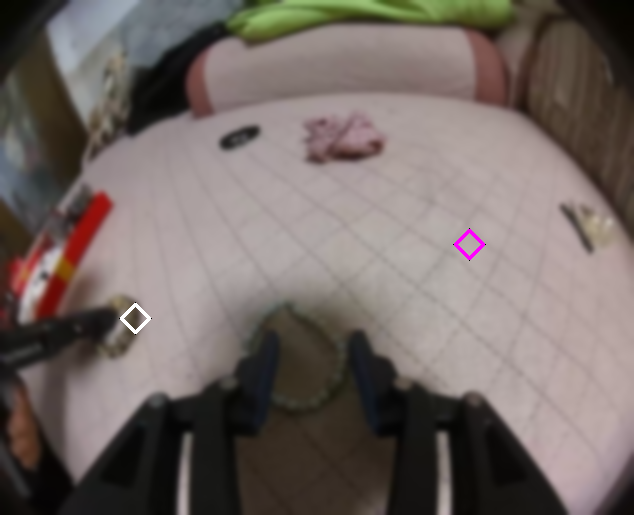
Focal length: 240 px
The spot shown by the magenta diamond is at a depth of 14.4 cm.
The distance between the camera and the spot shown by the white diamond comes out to 15.1 cm.
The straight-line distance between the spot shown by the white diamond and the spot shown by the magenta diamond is 25.4 cm.
